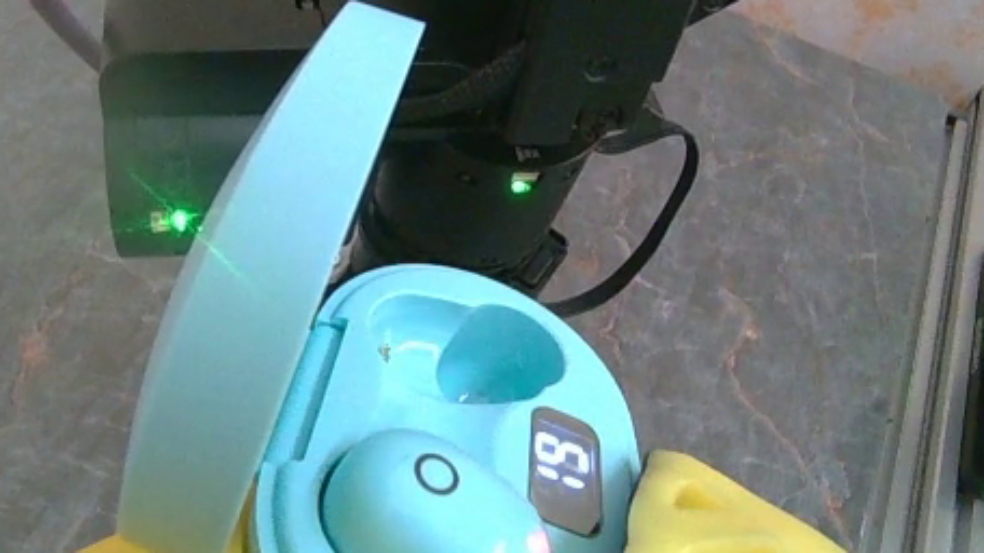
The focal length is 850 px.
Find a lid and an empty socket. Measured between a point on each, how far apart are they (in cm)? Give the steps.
Lid: at (262, 312), depth ≈ 6.3 cm
Empty socket: at (477, 353), depth ≈ 11.0 cm
Gap in the image plane ≈ 2.2 cm
Depth gap = 11.0 − 6.3 = 4.7 cm
Total distance = √(gap in the image plane² + depth gap²) = √(2.2² + 4.7²) = 5.2 cm
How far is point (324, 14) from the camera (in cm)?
19.2
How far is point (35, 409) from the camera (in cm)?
36.4
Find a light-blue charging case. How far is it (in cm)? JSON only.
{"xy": [389, 400], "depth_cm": 8.8}
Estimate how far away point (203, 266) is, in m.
0.06
